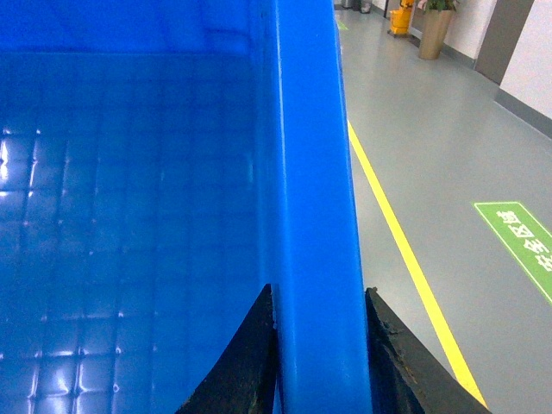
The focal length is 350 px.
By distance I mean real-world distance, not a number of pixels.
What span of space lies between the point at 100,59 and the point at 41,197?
0.364 feet

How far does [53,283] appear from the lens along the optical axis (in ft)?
0.71

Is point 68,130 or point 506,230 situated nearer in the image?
point 68,130

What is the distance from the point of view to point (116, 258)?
0.22 meters

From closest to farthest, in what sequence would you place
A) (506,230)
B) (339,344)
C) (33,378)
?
(339,344) → (33,378) → (506,230)

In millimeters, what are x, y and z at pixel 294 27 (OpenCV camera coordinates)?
(3, -48, 89)

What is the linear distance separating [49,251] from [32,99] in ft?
0.38

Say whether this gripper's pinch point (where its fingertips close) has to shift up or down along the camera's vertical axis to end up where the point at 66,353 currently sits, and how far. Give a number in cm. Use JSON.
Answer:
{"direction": "down", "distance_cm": 6.1}

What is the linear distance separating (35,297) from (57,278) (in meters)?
0.02

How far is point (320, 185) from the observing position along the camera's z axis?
75 millimetres

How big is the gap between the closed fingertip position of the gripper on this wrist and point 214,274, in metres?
0.13

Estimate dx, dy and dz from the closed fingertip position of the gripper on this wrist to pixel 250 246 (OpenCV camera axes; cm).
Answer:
(-2.9, -0.2, 12.6)

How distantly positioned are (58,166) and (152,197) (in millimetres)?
68

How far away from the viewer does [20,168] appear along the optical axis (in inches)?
9.19

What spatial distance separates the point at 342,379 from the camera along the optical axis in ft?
0.21

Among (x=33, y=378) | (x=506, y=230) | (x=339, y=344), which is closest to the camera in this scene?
(x=339, y=344)

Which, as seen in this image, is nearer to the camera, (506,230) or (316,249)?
(316,249)

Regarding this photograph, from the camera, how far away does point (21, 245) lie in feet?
0.73

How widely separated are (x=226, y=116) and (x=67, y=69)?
0.418 ft

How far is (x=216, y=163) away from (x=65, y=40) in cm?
15.5

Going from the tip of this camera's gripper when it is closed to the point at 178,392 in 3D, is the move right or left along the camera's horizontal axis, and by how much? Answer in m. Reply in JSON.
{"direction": "left", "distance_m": 0.069}

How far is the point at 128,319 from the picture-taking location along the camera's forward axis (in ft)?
0.69

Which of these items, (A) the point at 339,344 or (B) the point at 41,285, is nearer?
(A) the point at 339,344

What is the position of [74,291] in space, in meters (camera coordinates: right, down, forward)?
(-0.129, 0.048, 0.216)

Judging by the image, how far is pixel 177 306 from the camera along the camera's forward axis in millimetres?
214

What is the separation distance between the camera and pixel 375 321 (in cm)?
8.0

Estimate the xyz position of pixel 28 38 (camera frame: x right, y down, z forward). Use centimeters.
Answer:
(-19.1, -13.4, 26.3)
